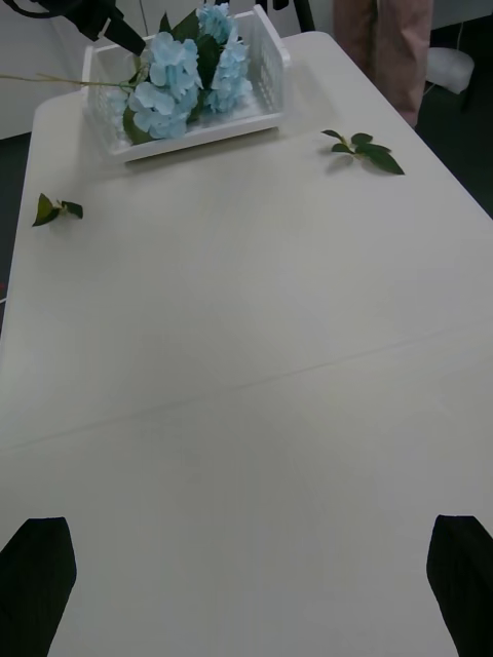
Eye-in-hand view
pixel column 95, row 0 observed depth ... 52 cm
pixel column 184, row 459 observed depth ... 44 cm
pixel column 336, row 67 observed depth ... 87 cm
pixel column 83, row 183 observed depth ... 76 cm
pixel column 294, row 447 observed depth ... 43 cm
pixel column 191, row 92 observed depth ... 70 cm
